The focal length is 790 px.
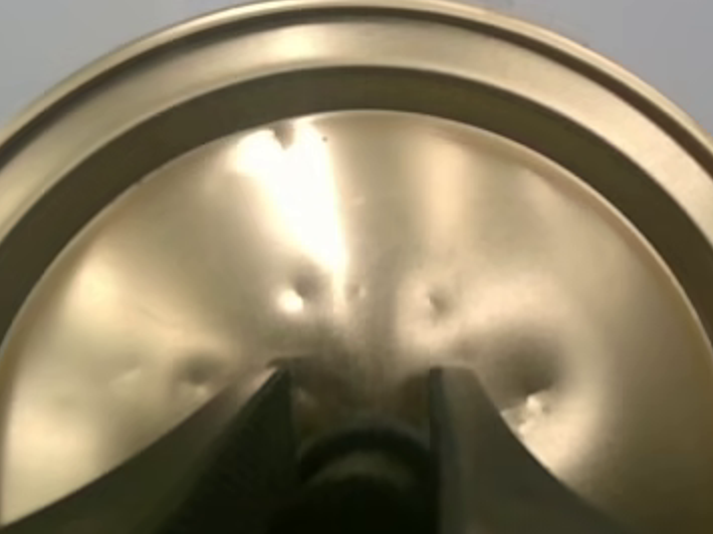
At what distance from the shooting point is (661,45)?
12.37 inches

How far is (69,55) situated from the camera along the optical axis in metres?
0.328

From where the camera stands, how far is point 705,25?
31.3 cm

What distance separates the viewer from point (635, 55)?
1.030ft
